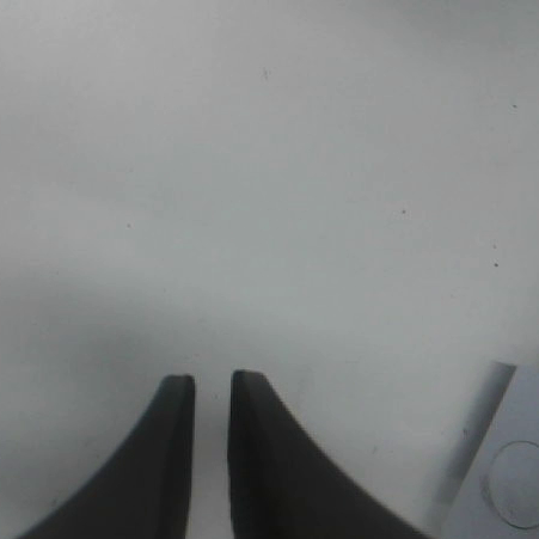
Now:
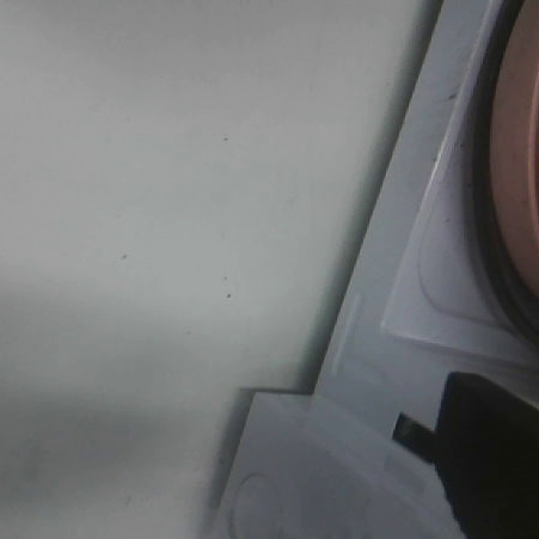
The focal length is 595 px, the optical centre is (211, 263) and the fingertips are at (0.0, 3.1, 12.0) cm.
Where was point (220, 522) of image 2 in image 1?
[468, 489]
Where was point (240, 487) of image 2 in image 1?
[499, 453]
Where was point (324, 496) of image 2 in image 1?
out of view
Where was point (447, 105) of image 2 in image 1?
out of view
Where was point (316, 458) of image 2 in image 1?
out of view
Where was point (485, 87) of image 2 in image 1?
out of view
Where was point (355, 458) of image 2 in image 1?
out of view
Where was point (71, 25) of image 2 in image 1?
out of view
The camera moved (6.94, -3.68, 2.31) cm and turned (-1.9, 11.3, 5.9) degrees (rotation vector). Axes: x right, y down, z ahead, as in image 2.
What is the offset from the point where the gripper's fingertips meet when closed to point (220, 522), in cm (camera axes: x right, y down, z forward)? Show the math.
Match in image 1: (468, 489)
Lens distortion: small
Corrected for the turn = (468, 489) rotated by (1.9, -11.3, -5.9) degrees = (355, 433)
Parallax in x = 355 - 220 = 135 px
Pixels from centre = 355 - 211 = 144 px
Depth = (focal length * move right - pixels from centre * move ahead) / parallax = (595 * 6.94 - 144 * 2.31) / 135 = (4129.3 - 332.64) / 135 = 3796.66 / 135 = 28.1 cm
Right of the camera = (x - centre x) * depth / focal length = (220 - 211) * 28.1 / 595 = 0.4 cm
Down from the camera = (y - centre y) * depth / focal length = (522 - 263) * 28.1 / 595 = 12.2 cm
Offset = (right, down, depth) - fingertips = (0.4, 12.2, 28.1) - (0.0, 3.1, 12.0) = (0.4, 9.1, 16.1) cm
Between the fingers? no
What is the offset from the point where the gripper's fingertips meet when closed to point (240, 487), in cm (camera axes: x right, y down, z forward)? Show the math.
Match in image 1: (499, 453)
Lens distortion: small
Corrected for the turn = (499, 453) rotated by (1.9, -11.3, -5.9) degrees = (379, 396)
Parallax in x = 379 - 240 = 139 px
Pixels from centre = 379 - 211 = 168 px
Depth = (focal length * move right - pixels from centre * move ahead) / parallax = (595 * 6.94 - 168 * 2.31) / 139 = (4129.3 - 388.08) / 139 = 3741.22 / 139 = 26.9 cm
Right of the camera = (x - centre x) * depth / focal length = (240 - 211) * 26.9 / 595 = 1.3 cm
Down from the camera = (y - centre y) * depth / focal length = (487 - 263) * 26.9 / 595 = 10.1 cm
Offset = (right, down, depth) - fingertips = (1.3, 10.1, 26.9) - (0.0, 3.1, 12.0) = (1.3, 7.0, 14.9) cm
Between the fingers? no
